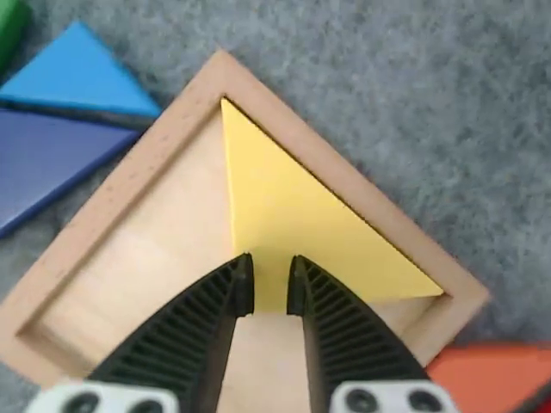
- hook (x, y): not in frame
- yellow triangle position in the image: column 293, row 232
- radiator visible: no
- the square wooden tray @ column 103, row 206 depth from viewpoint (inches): 4.7
